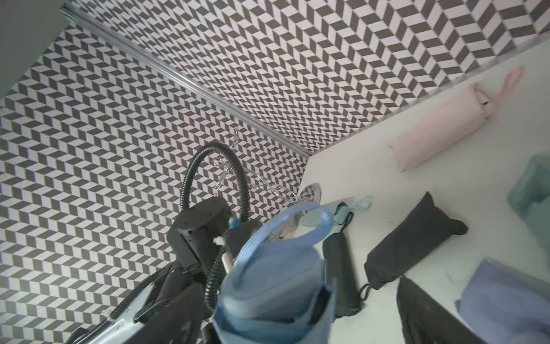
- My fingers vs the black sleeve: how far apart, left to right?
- 212 mm right or so.
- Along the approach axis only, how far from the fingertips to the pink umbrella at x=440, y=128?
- Approx. 309 mm.
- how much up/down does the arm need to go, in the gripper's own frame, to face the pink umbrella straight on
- Go 2 mm up.
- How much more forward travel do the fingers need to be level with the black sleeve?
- Around 177 mm to go.
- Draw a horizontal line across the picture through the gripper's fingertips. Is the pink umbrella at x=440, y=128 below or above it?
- The pink umbrella at x=440, y=128 appears above the gripper's fingertips in the picture.
